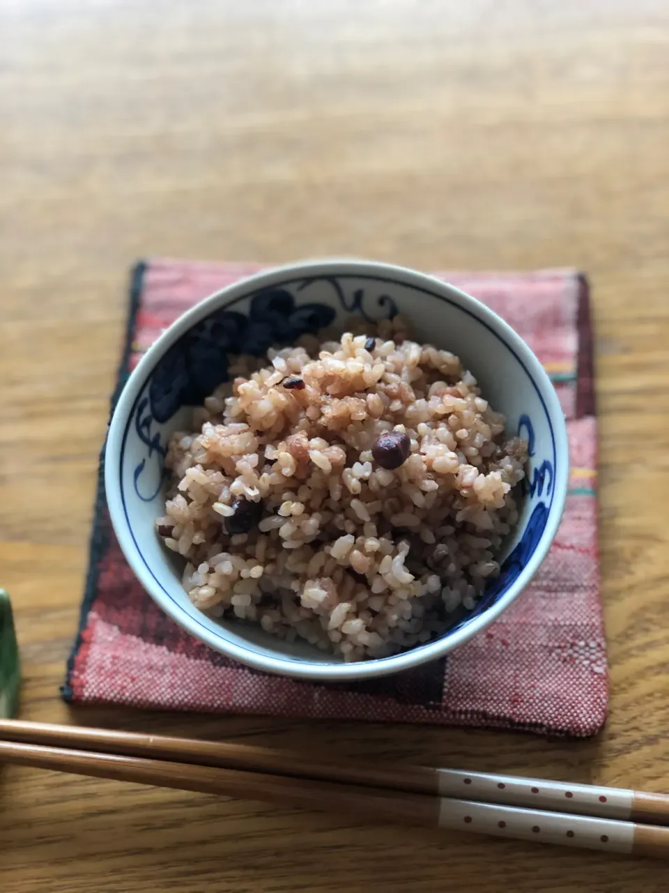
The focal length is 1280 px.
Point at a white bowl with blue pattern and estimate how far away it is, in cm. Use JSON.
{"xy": [283, 324], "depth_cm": 35.5}
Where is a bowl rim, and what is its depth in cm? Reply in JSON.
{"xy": [247, 290], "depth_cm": 34.6}
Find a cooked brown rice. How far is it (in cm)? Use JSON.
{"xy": [335, 499], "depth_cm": 31.6}
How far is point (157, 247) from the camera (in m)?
0.420
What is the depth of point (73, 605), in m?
0.359
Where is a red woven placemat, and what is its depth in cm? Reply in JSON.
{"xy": [446, 689], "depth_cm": 33.7}
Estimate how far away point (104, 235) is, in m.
0.424
